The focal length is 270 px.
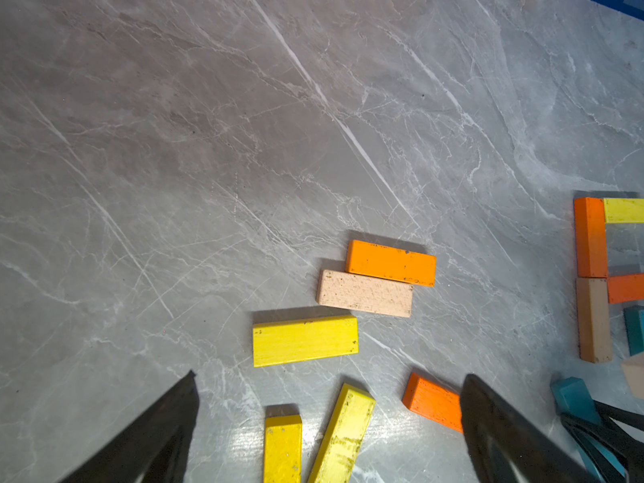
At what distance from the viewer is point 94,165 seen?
21.6 centimetres

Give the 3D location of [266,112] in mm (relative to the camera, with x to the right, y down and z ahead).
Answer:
(-50, -111, 248)

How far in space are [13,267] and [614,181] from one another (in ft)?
2.061

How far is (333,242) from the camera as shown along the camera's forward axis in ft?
0.829

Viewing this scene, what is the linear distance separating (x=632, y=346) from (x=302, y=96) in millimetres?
480

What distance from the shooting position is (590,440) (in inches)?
10.87

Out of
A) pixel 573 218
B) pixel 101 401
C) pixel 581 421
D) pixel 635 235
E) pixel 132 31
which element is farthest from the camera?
pixel 635 235

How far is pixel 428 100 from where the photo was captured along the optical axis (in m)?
0.287

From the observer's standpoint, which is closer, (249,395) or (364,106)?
(249,395)

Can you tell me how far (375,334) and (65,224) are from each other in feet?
0.864

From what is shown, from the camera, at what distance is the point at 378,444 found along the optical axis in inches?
9.73

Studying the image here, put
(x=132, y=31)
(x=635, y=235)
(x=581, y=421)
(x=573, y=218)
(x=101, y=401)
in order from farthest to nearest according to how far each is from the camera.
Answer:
1. (x=635, y=235)
2. (x=573, y=218)
3. (x=581, y=421)
4. (x=132, y=31)
5. (x=101, y=401)

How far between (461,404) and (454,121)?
11.12 inches

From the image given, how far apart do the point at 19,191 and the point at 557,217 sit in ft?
1.691

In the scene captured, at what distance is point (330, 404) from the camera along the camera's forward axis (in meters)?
0.241

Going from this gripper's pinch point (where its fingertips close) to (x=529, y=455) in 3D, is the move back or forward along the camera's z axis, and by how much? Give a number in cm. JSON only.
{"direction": "back", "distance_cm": 3.0}

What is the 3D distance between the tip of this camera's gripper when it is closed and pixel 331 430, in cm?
16.5

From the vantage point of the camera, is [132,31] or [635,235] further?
[635,235]

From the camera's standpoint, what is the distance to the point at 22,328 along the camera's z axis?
0.653ft

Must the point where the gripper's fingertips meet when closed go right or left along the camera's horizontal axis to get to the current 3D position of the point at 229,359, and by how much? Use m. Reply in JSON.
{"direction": "left", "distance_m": 0.079}

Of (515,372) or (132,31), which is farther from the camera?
(515,372)

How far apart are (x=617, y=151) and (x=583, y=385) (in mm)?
290

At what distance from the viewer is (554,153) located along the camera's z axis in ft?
1.056

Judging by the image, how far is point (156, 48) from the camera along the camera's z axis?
0.761ft

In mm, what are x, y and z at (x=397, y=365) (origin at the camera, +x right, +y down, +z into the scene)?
(71, 110, 256)

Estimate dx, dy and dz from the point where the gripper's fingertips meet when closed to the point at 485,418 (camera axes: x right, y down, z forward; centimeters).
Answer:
(4.7, 0.2, -1.4)

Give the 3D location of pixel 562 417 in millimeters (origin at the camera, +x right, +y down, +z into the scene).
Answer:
(262, 180, 288)
